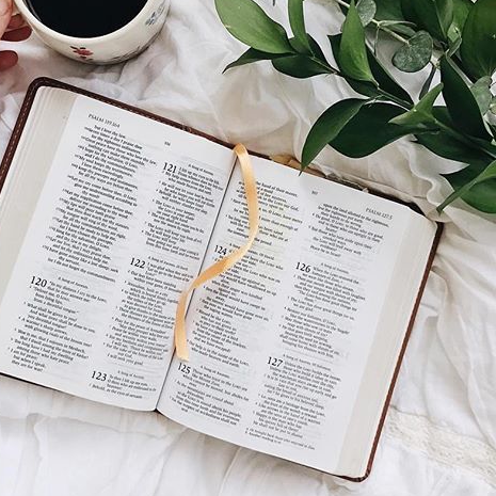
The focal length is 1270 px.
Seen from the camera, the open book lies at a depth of 795 millimeters.
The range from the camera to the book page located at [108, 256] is 794 millimeters.
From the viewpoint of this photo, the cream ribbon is 784 millimeters away.
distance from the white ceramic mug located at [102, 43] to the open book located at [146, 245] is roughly 136 millimeters
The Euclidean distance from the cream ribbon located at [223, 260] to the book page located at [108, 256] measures 72 millimeters.
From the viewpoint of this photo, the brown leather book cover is 800 millimeters away.
